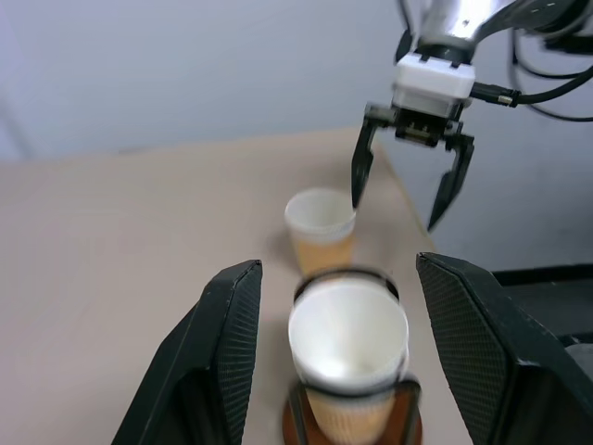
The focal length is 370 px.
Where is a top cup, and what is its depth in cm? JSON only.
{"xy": [320, 217], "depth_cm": 37.3}
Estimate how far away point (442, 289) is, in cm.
8.5
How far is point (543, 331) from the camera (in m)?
0.065
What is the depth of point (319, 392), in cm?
20.9
